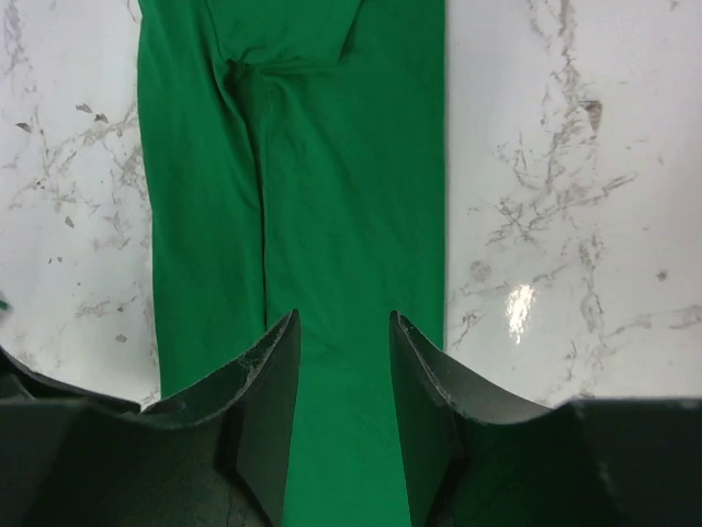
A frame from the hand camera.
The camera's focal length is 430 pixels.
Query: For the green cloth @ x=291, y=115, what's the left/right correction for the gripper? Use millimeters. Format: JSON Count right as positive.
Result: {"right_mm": -34}
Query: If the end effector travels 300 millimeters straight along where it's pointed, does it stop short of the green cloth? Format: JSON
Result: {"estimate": false}
